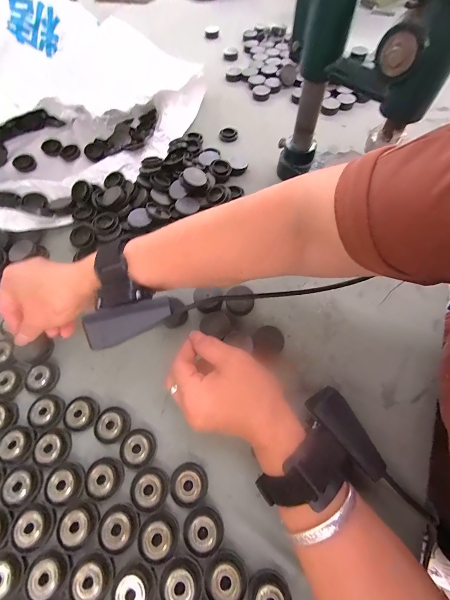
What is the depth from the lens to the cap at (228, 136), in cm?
45.2
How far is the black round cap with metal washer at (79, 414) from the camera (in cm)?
25.1
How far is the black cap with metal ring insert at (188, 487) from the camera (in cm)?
22.4
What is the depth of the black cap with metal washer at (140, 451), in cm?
23.8
